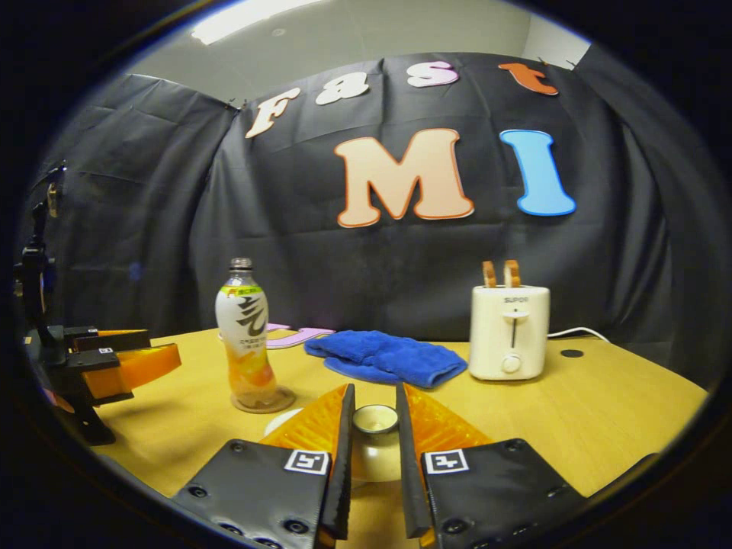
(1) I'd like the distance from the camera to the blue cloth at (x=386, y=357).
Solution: about 42.4 cm
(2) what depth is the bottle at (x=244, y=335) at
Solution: about 25.9 cm
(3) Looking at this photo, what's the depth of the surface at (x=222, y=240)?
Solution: about 92.3 cm
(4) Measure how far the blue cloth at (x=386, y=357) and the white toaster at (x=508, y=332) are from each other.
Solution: about 22.2 cm
